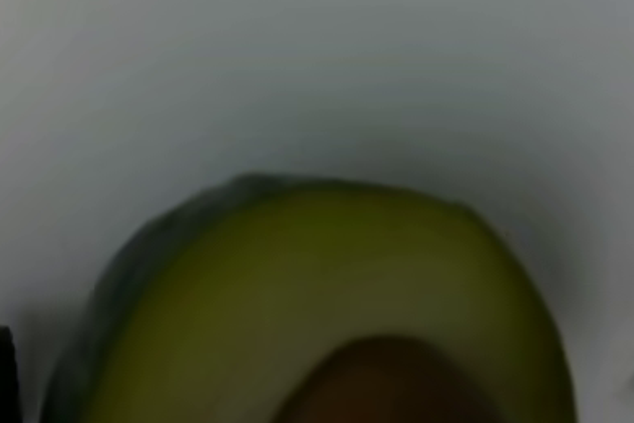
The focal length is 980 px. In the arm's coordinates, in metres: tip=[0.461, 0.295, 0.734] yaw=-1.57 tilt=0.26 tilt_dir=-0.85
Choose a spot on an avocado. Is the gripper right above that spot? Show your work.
Avocado: at (314, 319)
Where the gripper would land: (333, 352)
Error right in the image ≈ -0.007 m
Error up in the image ≈ 0.015 m
Image right, in the arm's axes = (cos(yaw), sin(yaw)) = (cos(-1.57), sin(-1.57)) = (0.001, -1.000)
Image up, in the arm's axes = (-sin(yaw), cos(yaw)) = (1.000, 0.001)
Move = error right · image right + error up · image up = -0.007 · (0.001, -1.000) + 0.015 · (1.000, 0.001) = (0.015, 0.007) m
New position = tip + move = (0.461, 0.295) + (0.015, 0.007) = (0.476, 0.302) m
Length of the move = √(0.015² + 0.007²) = 0.017 m
Lined up (within 0.02 m)? 0.017 < 0.02, so yes
